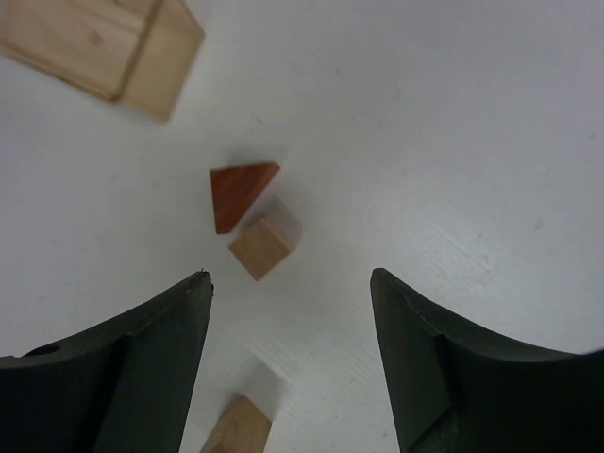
**Question:** In a Ken Burns effect going from the tan wooden cuboid at pixel x=44, y=33 to the smaller tan block at pixel x=260, y=247, does the view drift right or left?
A) left B) right
**Answer:** B

**Question:** Would moving the smaller tan block at pixel x=260, y=247 leftward in the camera view bring it horizontally closer to the tan wooden cuboid at pixel x=44, y=33?
A) yes B) no
**Answer:** A

